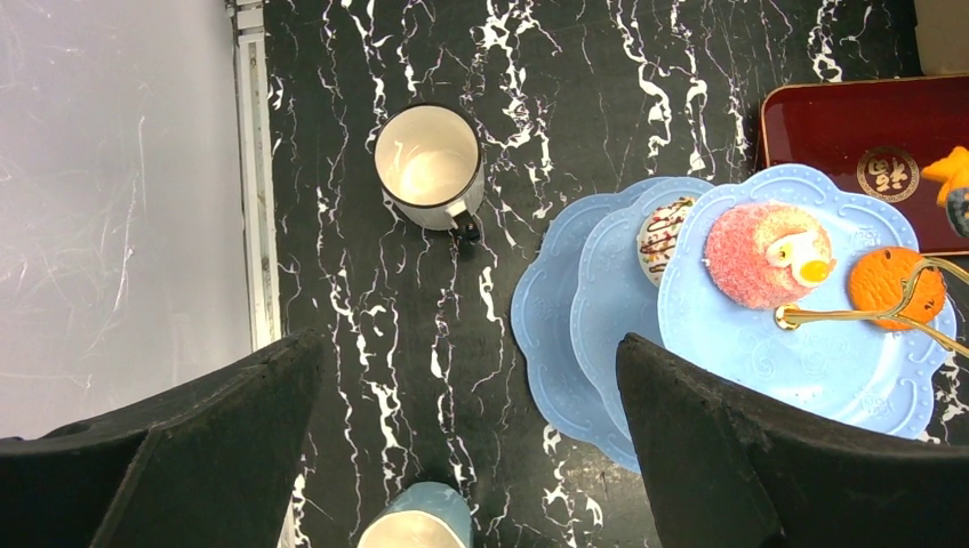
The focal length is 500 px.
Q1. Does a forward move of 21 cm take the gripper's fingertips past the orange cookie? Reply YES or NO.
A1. YES.

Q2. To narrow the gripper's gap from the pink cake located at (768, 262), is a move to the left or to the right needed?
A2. right

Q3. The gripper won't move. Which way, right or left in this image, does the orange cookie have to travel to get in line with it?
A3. left

